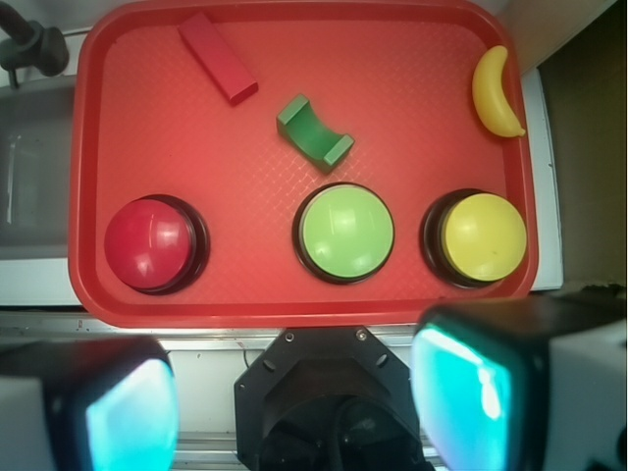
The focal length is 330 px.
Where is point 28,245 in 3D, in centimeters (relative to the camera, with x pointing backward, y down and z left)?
(-28.0, 0.5, 24.8)

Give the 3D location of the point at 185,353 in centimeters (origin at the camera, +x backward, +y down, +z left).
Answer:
(-28.0, 9.9, 9.8)

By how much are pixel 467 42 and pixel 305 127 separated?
0.188m

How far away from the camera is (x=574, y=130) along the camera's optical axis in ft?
0.912

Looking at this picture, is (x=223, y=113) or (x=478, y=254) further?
(x=223, y=113)

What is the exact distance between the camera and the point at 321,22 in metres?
0.296

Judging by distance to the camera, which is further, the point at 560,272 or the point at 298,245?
the point at 560,272

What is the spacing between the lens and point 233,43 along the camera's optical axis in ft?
0.956

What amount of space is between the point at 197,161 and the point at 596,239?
360 millimetres

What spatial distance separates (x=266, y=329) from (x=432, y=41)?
31.1cm

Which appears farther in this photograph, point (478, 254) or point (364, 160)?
point (364, 160)

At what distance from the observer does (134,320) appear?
0.264 m

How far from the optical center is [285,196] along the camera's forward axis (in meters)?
0.285

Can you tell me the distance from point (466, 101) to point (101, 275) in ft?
1.213

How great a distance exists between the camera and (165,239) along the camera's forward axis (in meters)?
0.237

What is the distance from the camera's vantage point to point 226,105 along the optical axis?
288 millimetres

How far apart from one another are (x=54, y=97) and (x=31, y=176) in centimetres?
7.8

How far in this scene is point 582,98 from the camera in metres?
0.266

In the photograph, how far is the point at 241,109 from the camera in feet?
0.945

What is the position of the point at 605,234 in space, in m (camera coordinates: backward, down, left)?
(-0.253, -0.005, -0.264)

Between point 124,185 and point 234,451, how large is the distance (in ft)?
0.829
